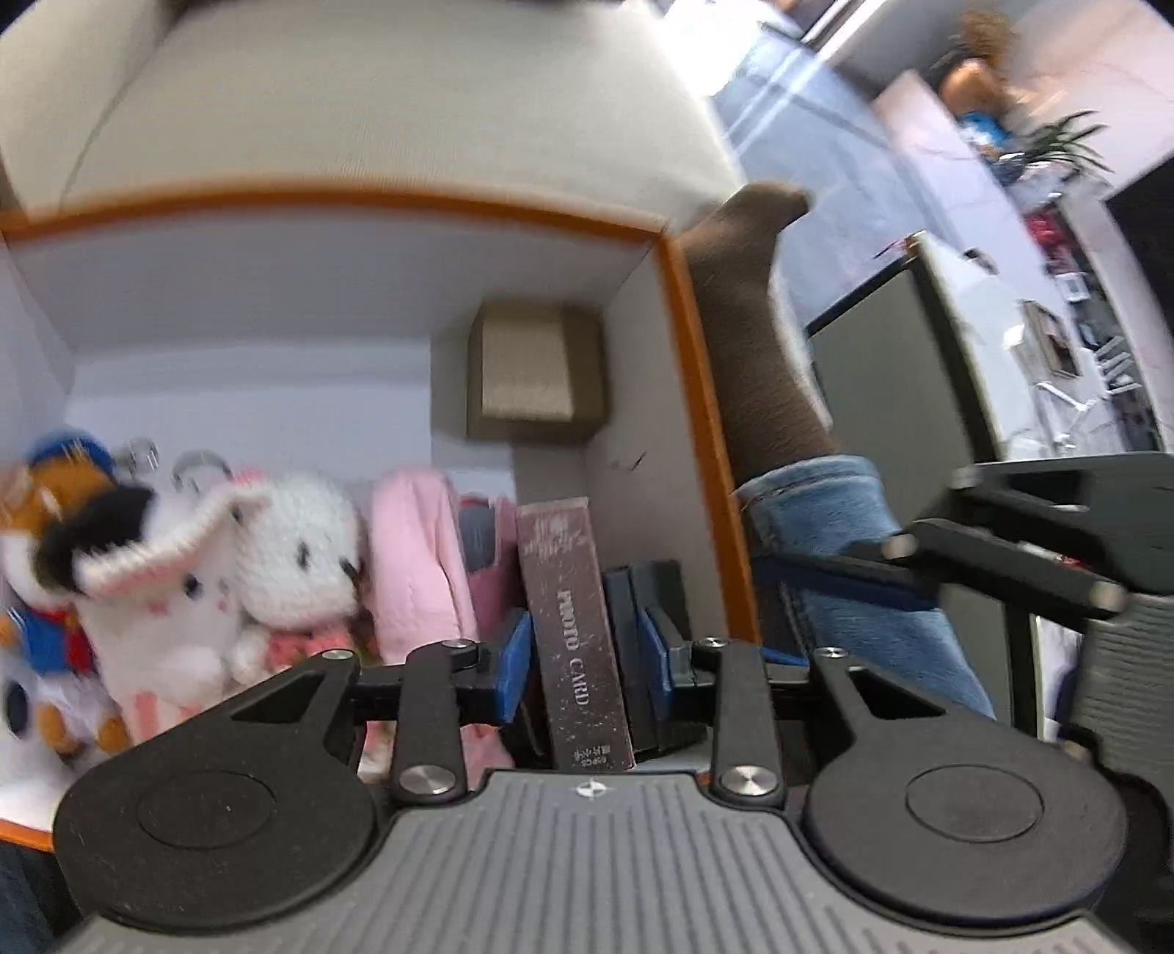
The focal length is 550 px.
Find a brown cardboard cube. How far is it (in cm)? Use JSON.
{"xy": [536, 359], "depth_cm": 22.1}
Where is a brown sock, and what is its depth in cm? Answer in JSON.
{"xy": [772, 425], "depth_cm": 30.4}
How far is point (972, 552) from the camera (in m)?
0.10
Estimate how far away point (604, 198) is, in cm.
32.8
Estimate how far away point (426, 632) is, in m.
0.14
